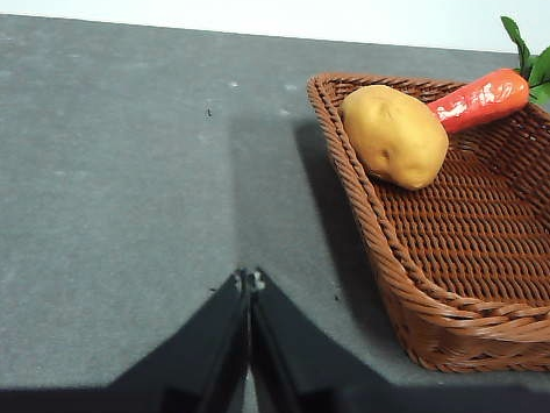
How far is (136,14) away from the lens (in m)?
0.691

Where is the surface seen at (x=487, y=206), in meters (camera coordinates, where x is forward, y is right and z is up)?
(0.409, 0.160, 0.000)

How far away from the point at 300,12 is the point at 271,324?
2.259 feet

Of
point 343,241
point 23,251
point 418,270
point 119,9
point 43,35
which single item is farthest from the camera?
point 119,9

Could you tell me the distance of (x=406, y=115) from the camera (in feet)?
1.251

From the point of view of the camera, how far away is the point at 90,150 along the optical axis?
1.363 feet

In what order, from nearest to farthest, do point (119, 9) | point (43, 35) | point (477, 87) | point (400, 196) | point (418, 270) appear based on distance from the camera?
point (418, 270) → point (400, 196) → point (477, 87) → point (43, 35) → point (119, 9)

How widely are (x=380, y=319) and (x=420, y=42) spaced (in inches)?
22.81

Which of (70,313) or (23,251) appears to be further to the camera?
(23,251)

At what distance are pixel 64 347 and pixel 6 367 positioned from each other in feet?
0.087

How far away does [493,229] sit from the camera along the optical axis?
0.384 m

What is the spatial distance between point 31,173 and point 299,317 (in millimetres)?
332

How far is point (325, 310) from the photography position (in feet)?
1.013

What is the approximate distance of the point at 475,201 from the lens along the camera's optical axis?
41.1 centimetres

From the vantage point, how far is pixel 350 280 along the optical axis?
33.2 centimetres

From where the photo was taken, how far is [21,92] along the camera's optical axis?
48.5 cm

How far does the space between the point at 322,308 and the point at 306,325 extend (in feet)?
0.700

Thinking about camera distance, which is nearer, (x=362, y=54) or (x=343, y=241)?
(x=343, y=241)

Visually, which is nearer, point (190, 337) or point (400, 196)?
point (190, 337)

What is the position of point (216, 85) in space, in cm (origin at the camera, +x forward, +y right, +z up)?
(56.3, -6.3, 13.1)

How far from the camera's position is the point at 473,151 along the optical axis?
478mm

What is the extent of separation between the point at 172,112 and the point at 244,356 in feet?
1.326

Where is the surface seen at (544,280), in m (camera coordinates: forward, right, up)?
(0.343, 0.168, -0.046)
